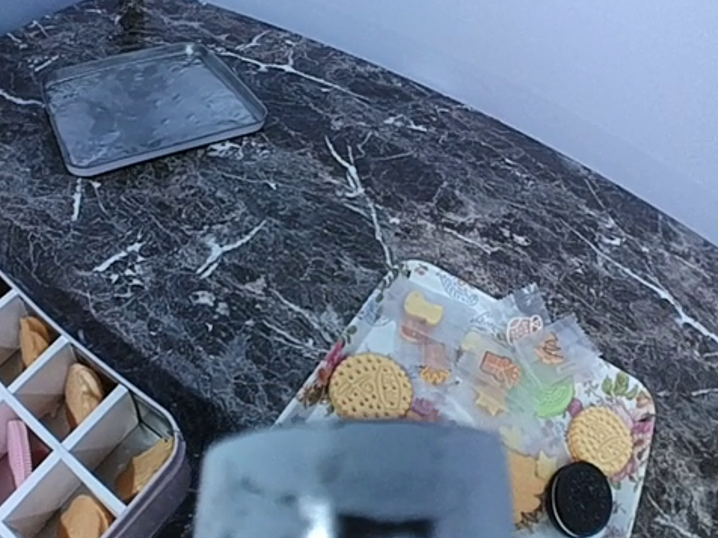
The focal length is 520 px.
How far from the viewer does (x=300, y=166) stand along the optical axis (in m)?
0.423

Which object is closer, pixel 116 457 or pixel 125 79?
pixel 116 457

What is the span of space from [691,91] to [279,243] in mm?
437

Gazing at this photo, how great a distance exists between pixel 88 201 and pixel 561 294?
0.373 metres

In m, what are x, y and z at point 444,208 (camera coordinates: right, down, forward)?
(0.071, -0.049, 0.422)

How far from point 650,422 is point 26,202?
48.1 centimetres

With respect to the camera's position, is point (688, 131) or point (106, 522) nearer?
point (106, 522)

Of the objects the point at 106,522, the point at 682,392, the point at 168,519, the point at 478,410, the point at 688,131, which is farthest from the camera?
the point at 688,131

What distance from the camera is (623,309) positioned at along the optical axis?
15.32 inches

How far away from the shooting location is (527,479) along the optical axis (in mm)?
259

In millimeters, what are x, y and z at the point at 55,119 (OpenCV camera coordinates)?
(-275, -136, 399)

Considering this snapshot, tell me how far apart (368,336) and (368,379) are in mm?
34

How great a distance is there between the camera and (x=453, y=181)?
17.67 inches

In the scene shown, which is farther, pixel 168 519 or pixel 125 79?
pixel 125 79

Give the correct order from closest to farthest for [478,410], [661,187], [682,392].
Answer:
[478,410], [682,392], [661,187]

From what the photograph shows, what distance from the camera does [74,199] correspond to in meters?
0.351

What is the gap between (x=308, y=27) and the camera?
613 mm

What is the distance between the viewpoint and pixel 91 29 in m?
0.534

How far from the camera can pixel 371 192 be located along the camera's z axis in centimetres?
41.9

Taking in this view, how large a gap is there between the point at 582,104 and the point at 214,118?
383mm

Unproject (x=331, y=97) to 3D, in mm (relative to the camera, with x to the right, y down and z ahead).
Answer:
(-27, -174, 505)

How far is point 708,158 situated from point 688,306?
0.176 m

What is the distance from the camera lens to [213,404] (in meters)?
0.275
